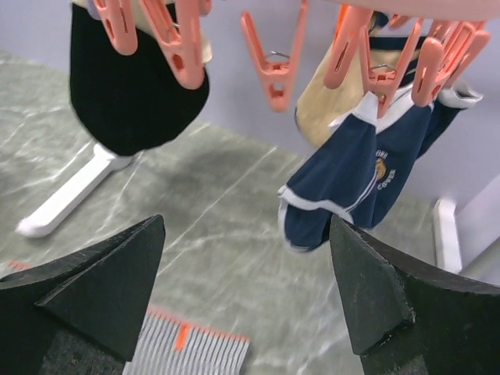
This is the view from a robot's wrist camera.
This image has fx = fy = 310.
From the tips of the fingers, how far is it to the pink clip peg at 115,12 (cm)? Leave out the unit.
15.8

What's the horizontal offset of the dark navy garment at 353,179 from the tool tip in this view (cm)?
7.9 to the right

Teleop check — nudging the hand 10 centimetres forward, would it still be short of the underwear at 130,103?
Yep.

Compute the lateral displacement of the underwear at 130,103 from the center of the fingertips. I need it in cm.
15.1 to the left

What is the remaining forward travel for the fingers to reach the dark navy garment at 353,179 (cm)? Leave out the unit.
7.4

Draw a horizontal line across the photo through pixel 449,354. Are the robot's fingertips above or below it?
Above.

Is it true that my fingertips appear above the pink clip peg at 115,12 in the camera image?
Nope.

